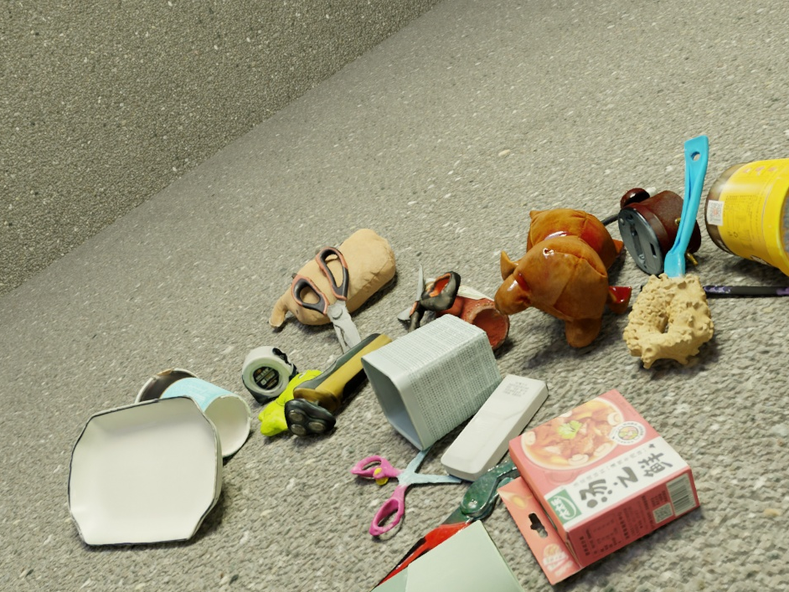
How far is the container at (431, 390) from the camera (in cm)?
78.5
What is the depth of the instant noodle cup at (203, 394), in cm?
96.1
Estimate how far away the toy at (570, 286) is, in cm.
83.5
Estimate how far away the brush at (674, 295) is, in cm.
73.6
